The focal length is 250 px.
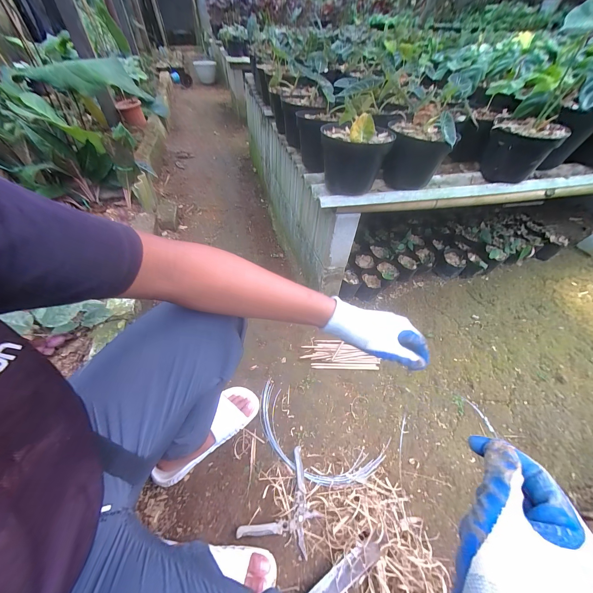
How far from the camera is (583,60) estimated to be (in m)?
0.880

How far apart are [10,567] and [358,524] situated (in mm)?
571

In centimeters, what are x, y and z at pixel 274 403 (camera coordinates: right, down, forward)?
(-6.4, 31.4, 73.6)

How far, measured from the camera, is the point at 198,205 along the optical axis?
4.516 ft

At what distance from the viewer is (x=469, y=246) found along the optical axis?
1042mm

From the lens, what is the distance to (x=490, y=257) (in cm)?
99.2

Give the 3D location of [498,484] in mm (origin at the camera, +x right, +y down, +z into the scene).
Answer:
(157, 146, 196)

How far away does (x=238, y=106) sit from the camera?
7.222 ft

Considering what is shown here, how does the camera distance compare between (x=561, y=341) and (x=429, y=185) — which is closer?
(x=429, y=185)

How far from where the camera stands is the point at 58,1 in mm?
1428

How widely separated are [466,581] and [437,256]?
40.44 inches

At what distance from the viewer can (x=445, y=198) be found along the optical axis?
676 mm

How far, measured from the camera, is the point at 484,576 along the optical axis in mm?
163

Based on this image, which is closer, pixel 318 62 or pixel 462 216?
pixel 318 62

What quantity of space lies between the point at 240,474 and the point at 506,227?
1378 millimetres

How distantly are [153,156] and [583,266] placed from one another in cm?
231.7

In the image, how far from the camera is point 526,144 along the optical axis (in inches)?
24.47

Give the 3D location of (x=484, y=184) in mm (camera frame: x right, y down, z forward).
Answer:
(532, -319, 714)

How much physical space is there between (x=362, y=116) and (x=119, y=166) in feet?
3.467

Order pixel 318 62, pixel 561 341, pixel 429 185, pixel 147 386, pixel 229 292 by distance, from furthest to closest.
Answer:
pixel 318 62, pixel 561 341, pixel 429 185, pixel 147 386, pixel 229 292

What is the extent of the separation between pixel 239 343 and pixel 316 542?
1.619 feet

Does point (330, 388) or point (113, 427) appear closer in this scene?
point (113, 427)

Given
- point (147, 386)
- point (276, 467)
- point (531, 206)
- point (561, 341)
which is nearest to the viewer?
point (147, 386)
